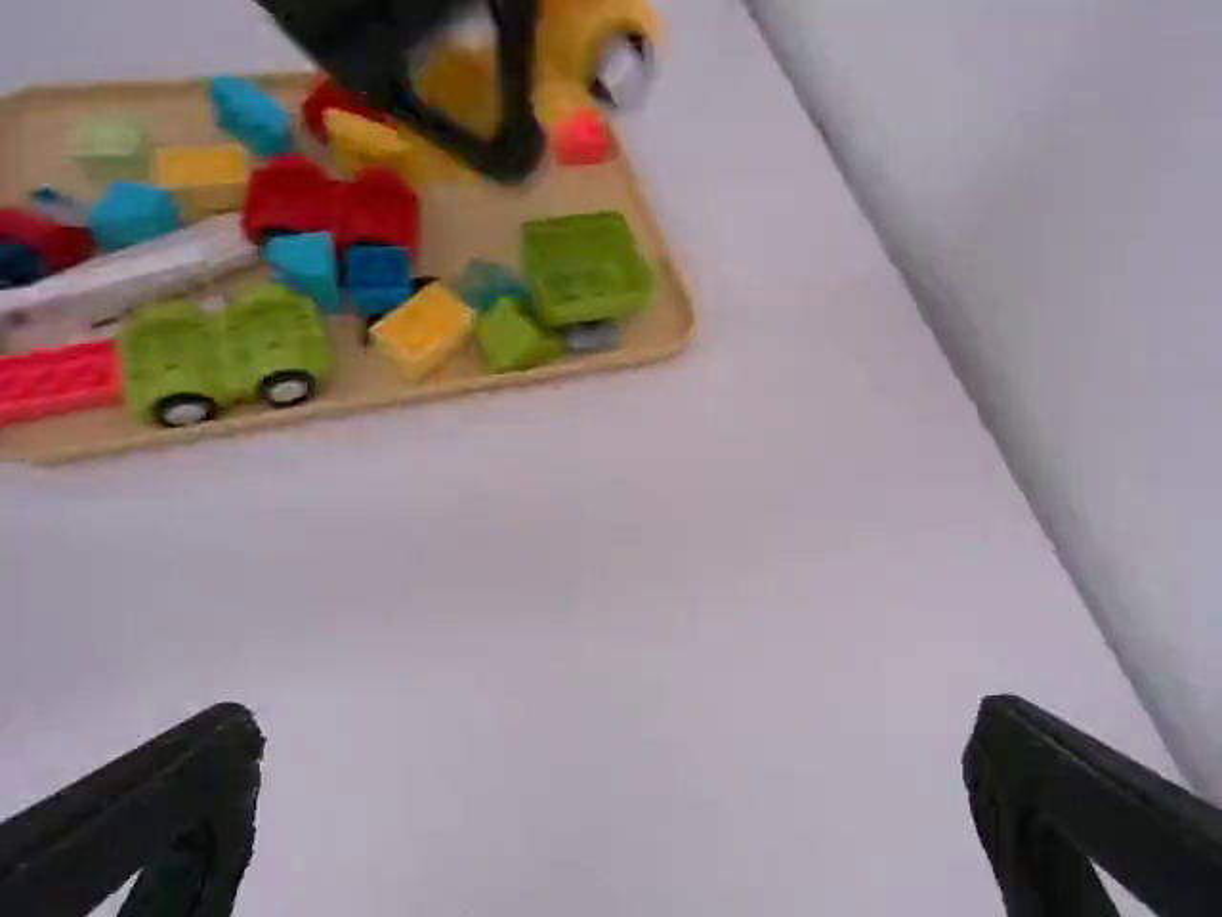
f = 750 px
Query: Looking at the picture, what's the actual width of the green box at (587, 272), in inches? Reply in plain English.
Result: The real width of the green box at (587, 272) is roughly 2.7 inches.
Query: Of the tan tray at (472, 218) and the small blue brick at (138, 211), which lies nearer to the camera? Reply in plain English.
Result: For the tan tray at (472, 218) versus the small blue brick at (138, 211), closer to the camera is the small blue brick.
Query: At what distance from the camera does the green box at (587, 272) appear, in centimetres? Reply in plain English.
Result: Along the camera's viewing axis, the green box at (587, 272) is 43.2 centimetres out.
